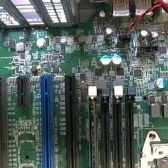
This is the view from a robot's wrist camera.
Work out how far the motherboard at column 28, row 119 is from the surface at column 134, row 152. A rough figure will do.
About 96mm.
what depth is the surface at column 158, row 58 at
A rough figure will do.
About 207mm.
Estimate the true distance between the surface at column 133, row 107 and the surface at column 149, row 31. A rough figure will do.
About 67mm.
